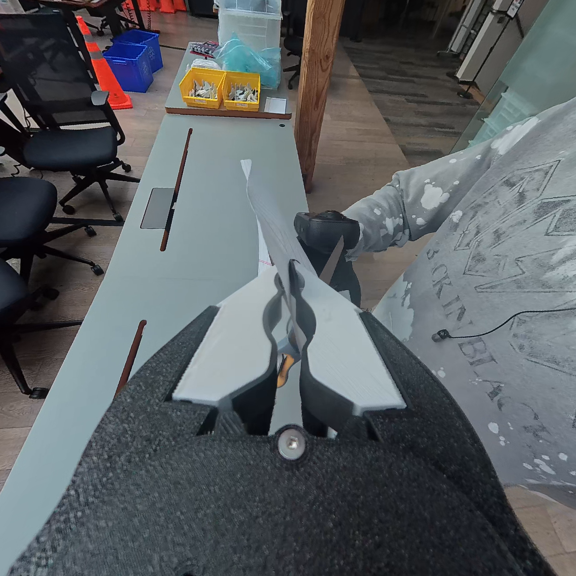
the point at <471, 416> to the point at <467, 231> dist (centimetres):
23
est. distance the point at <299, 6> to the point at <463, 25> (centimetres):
370
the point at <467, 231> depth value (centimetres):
33
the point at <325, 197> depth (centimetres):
229
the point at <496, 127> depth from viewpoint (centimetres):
183
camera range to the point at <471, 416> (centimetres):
28
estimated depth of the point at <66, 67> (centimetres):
158
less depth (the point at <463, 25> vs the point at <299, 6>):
point at <299, 6>
